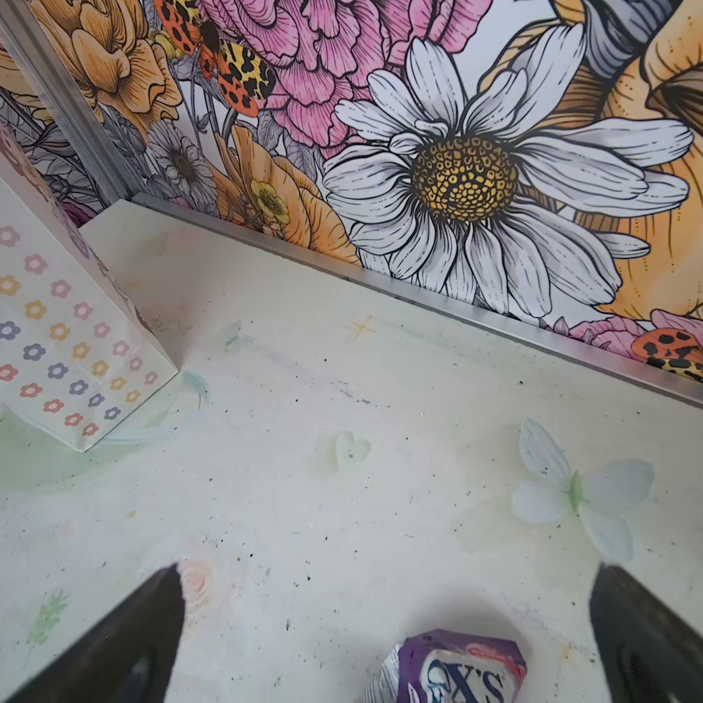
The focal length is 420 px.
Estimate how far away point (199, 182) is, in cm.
61.9
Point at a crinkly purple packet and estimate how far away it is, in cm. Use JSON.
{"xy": [442, 667], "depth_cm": 23.1}
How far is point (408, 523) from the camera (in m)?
0.331
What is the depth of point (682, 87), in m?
0.250
